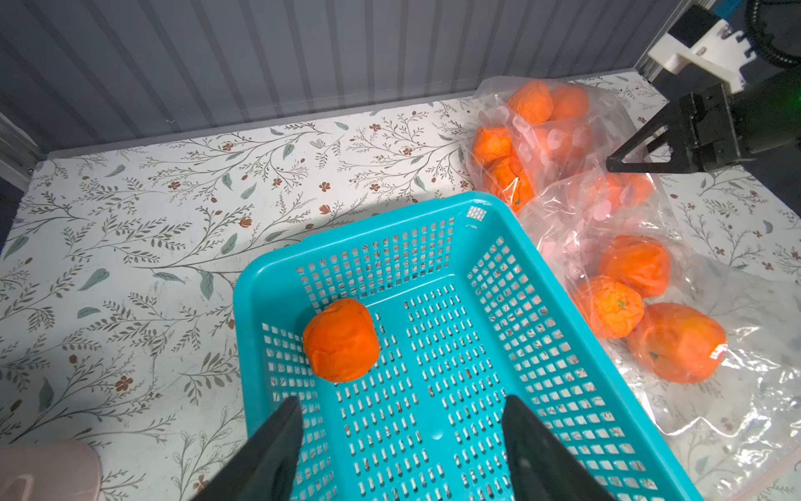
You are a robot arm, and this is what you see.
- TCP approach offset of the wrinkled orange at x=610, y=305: 188 mm
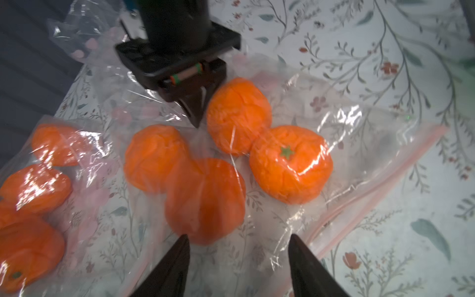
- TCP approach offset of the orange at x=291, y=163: 45 mm
